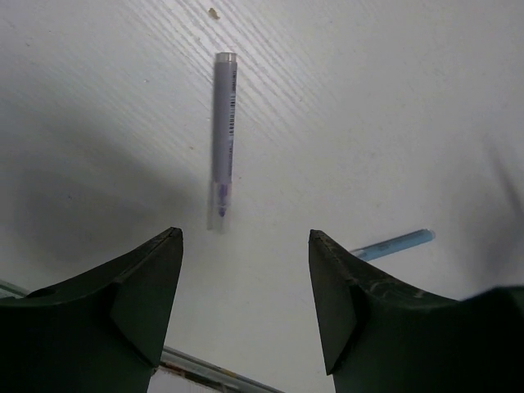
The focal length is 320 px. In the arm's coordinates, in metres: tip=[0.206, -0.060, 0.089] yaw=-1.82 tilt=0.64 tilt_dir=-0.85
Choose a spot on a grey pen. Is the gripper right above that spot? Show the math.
Grey pen: pixel (224, 100)
Where the gripper would land: (202, 184)
Error right in the image ~ 0.016 m
Error up in the image ~ 0.055 m
Image right, in the arm's axes = (cos(yaw), sin(yaw)) = (cos(-1.82), sin(-1.82)) = (-0.247, -0.969)
Image up, in the arm's axes = (-sin(yaw), cos(yaw)) = (0.969, -0.247)
Move = error right * image right + error up * image up = 0.016 * (-0.247, -0.969) + 0.055 * (0.969, -0.247) = (0.049, -0.029) m
New position = tip + move = (0.206, -0.060) + (0.049, -0.029) = (0.255, -0.089) m
Length of the move = sqrt(0.049**2 + (-0.029)**2) = 0.057 m
Lined up (within 0.02 m)? 0.057 >= 0.02, so no
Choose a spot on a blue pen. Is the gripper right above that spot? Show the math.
Blue pen: pixel (417, 237)
Where the gripper would land: (202, 184)
Error right in the image ~ 0.202 m
Error up in the image ~ -0.077 m
Image right, in the arm's axes = (cos(yaw), sin(yaw)) = (cos(-1.82), sin(-1.82)) = (-0.247, -0.969)
Image up, in the arm's axes = (-sin(yaw), cos(yaw)) = (0.969, -0.247)
Move = error right * image right + error up * image up = 0.202 * (-0.247, -0.969) + (-0.077) * (0.969, -0.247) = (-0.125, -0.177) m
New position = tip + move = (0.206, -0.060) + (-0.125, -0.177) = (0.081, -0.237) m
Length of the move = sqrt((-0.125)**2 + (-0.177)**2) = 0.217 m
Lined up (within 0.02 m)? 0.217 >= 0.02, so no
